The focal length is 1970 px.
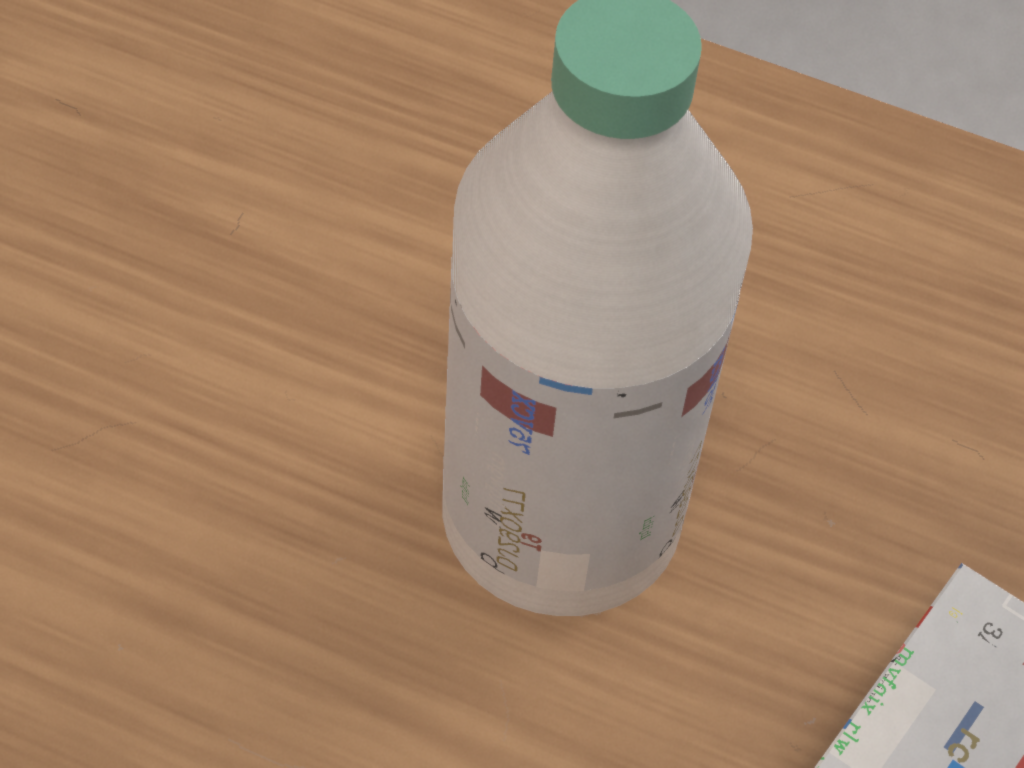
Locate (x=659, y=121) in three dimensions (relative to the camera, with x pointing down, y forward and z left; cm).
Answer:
(-5.4, 40.4, -3.0)

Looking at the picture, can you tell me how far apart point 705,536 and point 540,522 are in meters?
0.07

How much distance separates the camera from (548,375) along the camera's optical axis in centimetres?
44.8

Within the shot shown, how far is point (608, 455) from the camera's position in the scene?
47.3cm

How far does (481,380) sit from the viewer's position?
1.536ft

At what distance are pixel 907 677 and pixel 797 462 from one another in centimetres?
9.5

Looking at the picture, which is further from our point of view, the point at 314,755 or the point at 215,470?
the point at 215,470

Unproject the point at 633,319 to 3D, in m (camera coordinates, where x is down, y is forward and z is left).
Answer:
(-0.014, 0.431, -0.027)

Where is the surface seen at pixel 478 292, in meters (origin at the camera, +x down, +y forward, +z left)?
(-0.021, 0.443, 0.008)

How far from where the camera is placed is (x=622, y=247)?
42.3 cm

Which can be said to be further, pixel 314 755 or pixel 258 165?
pixel 258 165

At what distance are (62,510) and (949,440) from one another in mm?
257

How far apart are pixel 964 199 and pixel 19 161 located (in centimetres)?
30.0

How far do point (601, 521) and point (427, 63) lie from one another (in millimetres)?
214

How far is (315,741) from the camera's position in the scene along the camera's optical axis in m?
0.52

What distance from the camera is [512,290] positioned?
0.43m

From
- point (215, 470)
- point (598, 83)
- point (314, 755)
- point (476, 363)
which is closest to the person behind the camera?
point (598, 83)

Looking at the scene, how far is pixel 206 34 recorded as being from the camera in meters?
0.66

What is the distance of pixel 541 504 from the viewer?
49.5 cm

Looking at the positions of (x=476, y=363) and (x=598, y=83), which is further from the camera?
(x=476, y=363)

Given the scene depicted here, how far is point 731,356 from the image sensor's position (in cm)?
59.4

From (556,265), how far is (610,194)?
2.1 centimetres

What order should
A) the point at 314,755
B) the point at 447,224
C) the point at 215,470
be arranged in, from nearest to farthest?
the point at 314,755 → the point at 215,470 → the point at 447,224
